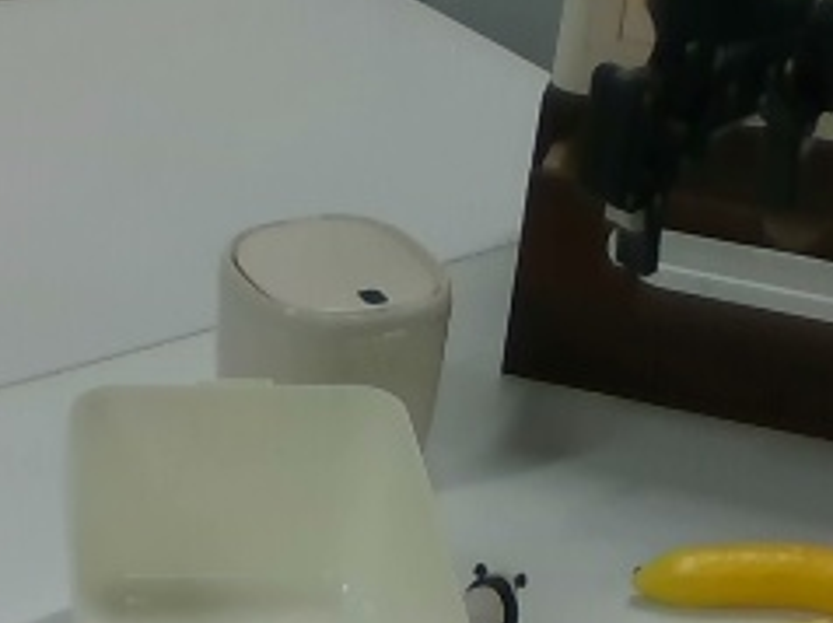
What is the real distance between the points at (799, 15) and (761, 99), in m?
0.06
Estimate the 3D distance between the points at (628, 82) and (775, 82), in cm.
8.2
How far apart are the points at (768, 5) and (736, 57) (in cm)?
4.4
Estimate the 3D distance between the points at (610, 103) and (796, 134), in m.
0.13
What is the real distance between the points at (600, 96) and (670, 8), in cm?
4.7
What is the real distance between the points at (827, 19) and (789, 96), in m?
0.04
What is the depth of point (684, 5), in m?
0.91
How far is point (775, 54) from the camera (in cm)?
94.8
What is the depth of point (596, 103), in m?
0.93
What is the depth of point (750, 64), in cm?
94.7
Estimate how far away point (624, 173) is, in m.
0.93
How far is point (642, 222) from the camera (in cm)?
96.0
